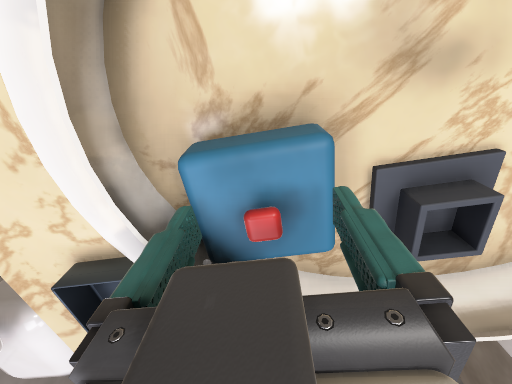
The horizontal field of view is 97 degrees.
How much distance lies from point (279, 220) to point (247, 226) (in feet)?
0.09

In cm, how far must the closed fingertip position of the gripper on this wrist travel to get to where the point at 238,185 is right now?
5.1

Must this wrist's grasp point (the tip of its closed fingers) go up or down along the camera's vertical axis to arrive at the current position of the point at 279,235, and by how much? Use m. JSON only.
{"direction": "down", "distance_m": 0.022}

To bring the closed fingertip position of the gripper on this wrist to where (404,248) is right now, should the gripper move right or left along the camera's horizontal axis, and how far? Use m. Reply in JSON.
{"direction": "right", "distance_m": 0.055}

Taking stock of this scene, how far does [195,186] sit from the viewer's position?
0.20 meters

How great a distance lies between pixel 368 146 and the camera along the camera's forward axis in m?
0.24

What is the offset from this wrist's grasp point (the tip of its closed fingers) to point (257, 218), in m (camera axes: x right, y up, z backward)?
(-0.003, -0.007, -0.028)

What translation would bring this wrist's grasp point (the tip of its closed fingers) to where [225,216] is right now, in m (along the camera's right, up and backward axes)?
(-0.034, -0.008, -0.058)

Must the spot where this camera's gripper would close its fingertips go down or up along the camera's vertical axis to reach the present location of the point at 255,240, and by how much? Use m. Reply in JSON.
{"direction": "down", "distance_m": 0.027}

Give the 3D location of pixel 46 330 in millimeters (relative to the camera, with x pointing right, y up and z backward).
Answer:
(-970, -641, -1042)

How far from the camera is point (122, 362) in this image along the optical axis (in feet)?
0.20

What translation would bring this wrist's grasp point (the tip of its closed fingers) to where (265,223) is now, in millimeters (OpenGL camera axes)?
(3, -11, -29)

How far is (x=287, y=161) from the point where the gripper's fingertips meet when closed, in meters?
0.06

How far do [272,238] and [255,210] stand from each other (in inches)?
1.16

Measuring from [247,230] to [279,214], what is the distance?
31 millimetres

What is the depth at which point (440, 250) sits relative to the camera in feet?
0.82

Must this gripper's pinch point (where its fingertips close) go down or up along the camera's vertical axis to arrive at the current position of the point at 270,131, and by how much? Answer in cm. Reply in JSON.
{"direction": "up", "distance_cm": 7.4}

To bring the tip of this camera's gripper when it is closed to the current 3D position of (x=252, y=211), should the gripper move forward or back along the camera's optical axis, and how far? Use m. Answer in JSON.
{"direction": "forward", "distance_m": 0.031}

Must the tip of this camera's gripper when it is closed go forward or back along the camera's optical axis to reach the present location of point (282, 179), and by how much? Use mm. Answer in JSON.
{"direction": "forward", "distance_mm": 39}

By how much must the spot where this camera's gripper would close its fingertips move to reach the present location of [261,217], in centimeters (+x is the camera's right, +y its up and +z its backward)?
(0.0, -0.6, -2.8)
